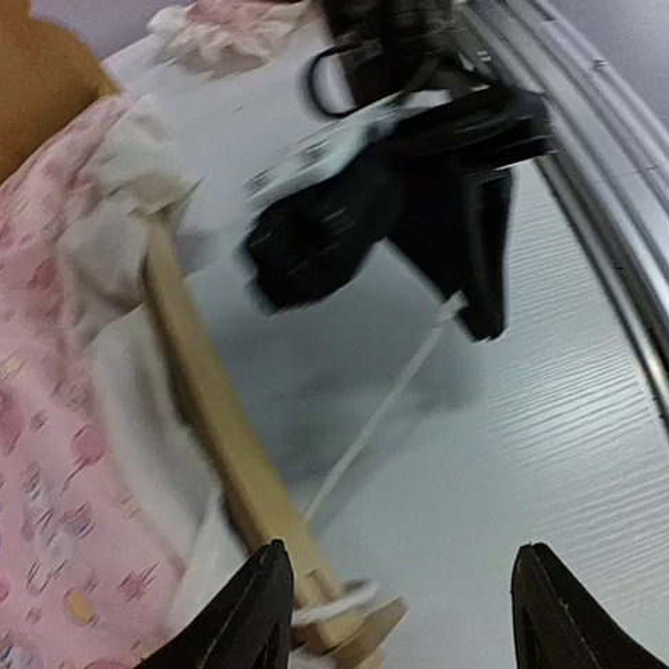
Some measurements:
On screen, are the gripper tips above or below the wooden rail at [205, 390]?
Below.

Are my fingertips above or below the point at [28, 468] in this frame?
Below.

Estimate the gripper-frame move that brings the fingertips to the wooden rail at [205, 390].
Left by 9.3 cm, down by 2.7 cm, forward by 11.1 cm.

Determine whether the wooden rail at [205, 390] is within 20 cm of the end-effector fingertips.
Yes.

